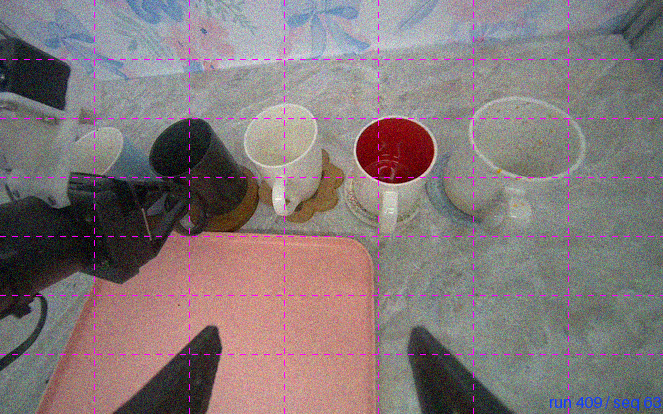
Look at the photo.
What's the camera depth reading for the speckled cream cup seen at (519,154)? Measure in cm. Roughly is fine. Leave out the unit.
26
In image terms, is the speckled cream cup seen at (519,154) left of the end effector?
No.
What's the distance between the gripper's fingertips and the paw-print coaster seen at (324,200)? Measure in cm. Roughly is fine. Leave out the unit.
24
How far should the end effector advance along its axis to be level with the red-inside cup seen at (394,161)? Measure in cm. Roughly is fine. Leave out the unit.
23
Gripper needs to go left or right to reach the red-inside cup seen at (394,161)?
right
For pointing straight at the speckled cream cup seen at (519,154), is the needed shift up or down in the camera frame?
up
